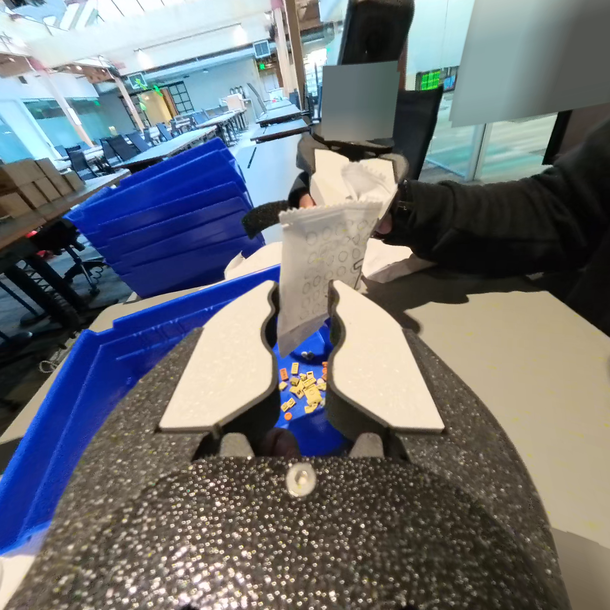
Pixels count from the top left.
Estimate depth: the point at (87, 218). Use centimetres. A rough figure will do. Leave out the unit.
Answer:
42
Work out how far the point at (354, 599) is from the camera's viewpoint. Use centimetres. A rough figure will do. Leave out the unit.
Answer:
4
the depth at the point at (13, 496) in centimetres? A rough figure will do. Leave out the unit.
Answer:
18
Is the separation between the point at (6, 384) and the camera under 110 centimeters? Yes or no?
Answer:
no
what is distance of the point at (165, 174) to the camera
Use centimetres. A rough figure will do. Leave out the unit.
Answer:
41
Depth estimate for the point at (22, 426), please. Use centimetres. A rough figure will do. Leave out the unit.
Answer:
34
